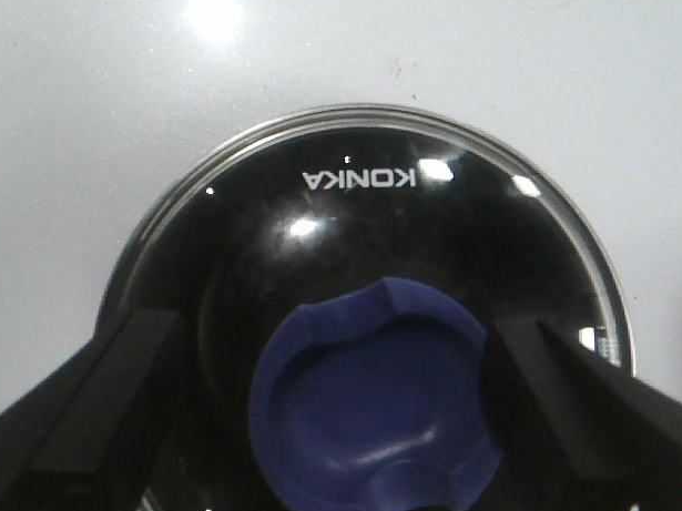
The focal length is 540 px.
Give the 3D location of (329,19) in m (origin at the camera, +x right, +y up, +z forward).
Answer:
(-0.006, 0.118, 0.268)

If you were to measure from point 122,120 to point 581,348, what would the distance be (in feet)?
0.79

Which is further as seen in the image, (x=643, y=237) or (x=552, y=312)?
(x=643, y=237)

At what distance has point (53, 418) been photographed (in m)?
0.08

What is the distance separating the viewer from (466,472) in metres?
0.13

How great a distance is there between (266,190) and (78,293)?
0.14 metres

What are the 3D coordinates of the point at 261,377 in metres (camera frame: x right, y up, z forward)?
(-0.019, -0.028, 0.128)

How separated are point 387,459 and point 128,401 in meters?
0.07

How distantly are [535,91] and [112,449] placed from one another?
0.26 metres

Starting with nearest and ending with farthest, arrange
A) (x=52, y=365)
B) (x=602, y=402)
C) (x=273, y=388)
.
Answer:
(x=602, y=402), (x=273, y=388), (x=52, y=365)

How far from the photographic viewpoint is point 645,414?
74 mm

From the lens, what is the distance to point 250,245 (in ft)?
0.56

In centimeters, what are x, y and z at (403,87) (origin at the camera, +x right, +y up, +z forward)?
(3.1, 8.4, 26.8)

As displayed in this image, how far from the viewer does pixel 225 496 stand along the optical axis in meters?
0.17

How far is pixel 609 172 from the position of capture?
0.27 metres

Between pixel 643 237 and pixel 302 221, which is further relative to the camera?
pixel 643 237

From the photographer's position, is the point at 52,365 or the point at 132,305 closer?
the point at 132,305

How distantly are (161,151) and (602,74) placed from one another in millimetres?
222

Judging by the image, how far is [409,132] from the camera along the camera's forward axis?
0.17 meters

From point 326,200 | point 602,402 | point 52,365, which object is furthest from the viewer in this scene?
point 52,365

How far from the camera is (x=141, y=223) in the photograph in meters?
0.18

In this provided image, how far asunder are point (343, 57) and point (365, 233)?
5.31 inches

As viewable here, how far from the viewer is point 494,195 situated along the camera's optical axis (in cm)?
17.5
